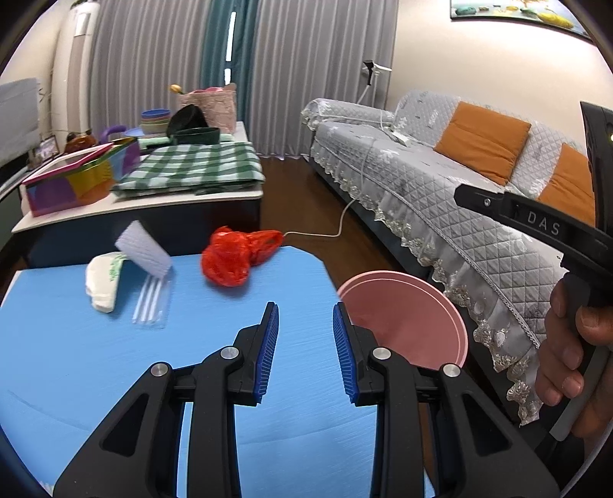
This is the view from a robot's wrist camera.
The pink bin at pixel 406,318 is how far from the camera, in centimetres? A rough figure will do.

46 cm.

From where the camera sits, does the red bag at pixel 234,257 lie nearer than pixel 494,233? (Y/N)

Y.

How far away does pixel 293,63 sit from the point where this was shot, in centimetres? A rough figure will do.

160 cm.

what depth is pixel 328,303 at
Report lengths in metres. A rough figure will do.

0.32 m.

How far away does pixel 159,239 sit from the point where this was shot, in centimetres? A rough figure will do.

33 cm.

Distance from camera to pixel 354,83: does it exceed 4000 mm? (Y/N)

N.

